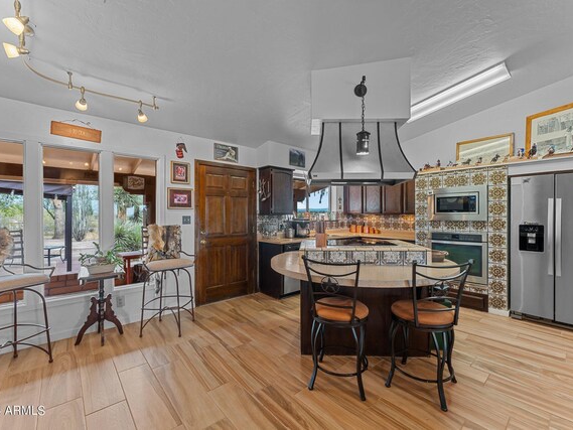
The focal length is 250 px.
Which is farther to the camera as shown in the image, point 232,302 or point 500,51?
point 232,302

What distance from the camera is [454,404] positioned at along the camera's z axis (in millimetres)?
1716

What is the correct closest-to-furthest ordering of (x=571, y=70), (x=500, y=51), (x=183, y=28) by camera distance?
(x=183, y=28)
(x=500, y=51)
(x=571, y=70)

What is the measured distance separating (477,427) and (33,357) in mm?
3624

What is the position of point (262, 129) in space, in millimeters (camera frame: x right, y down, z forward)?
(-336, -1222, 3614)

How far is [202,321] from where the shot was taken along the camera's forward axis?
3.15 m

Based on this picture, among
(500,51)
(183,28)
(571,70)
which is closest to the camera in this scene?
(183,28)

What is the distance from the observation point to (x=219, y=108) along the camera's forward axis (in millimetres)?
2962

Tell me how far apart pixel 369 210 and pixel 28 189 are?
4766 mm

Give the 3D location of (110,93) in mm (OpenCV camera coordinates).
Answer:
(-1692, -1175, 2495)

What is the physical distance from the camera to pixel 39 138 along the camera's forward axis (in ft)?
8.77

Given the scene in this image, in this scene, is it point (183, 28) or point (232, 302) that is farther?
point (232, 302)

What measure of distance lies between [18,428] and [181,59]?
9.09 feet

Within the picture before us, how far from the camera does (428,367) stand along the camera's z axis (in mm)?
2136

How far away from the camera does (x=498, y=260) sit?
319 centimetres

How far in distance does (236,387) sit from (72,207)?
2671 mm

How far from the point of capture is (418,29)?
1949 millimetres

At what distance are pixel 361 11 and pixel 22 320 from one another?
4079 millimetres

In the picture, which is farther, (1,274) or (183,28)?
(1,274)

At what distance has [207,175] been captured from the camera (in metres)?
3.80

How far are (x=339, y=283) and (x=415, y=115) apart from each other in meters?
3.07

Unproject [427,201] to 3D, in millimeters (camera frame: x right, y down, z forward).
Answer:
(2206, -205, 3852)

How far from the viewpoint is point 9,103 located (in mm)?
2534
